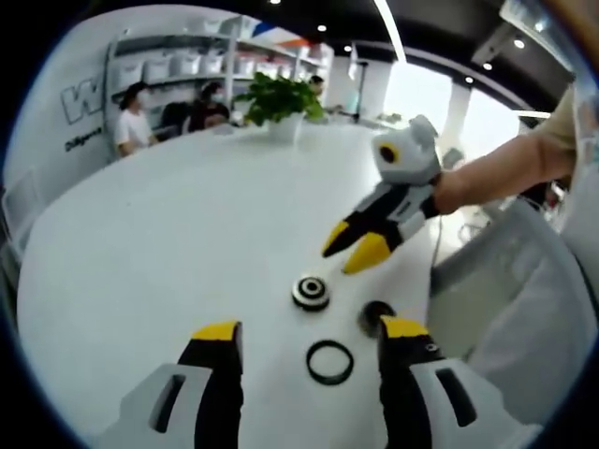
Operator: which is nearer, the spot at pixel (222, 93) or the spot at pixel (423, 85)
Robot: The spot at pixel (222, 93)
Operator: I'd like the distance from the camera to the spot at pixel (408, 95). Measure in cm.
Robot: Approximately 344 centimeters
Operator: Is the spot at pixel (267, 248) nearer the camera than the spot at pixel (460, 127), or is it the reverse?
Robot: The spot at pixel (267, 248)
Operator: What's the camera's distance to the spot at pixel (386, 320), in cm?
Robot: Approximately 10 centimeters
Operator: Find the distance between the spot at pixel (452, 129) and the camera. Measure in cm.
Robot: Approximately 329 centimeters
